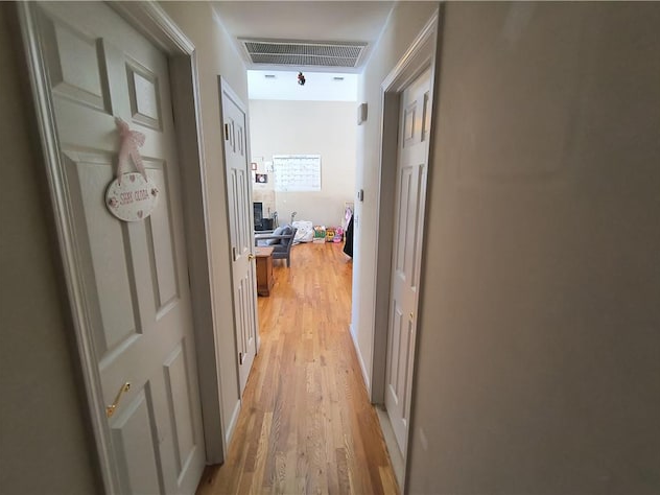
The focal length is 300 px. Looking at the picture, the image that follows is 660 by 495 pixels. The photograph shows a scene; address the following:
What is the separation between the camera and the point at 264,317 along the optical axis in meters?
3.30

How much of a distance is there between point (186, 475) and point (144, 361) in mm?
761

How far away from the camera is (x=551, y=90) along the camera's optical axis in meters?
0.54

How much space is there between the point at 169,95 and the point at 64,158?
25.9 inches

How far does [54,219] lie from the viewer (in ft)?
1.94

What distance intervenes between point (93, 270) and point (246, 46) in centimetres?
179

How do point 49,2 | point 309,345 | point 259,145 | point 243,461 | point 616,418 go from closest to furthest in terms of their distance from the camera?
point 616,418
point 49,2
point 243,461
point 309,345
point 259,145

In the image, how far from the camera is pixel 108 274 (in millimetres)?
826

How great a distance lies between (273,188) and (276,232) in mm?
1999

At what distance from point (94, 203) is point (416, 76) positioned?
4.45 feet

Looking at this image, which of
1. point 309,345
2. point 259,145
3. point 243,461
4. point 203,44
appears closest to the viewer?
point 203,44

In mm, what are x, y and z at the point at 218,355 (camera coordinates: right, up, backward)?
(-571, -554, -1523)

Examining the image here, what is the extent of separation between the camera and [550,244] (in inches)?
21.7

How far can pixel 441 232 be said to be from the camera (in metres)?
1.01

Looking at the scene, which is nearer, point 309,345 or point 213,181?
point 213,181

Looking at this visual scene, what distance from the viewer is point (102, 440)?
0.72m

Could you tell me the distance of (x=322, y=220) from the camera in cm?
725

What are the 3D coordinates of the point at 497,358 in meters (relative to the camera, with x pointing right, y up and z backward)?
(0.40, -0.27, -0.72)

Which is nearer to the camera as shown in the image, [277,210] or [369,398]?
[369,398]

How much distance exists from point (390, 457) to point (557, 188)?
1734 mm

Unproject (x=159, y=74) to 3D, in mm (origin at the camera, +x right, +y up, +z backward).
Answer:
(-636, 643, -1105)

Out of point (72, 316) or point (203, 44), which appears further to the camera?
point (203, 44)

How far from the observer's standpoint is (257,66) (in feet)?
7.56
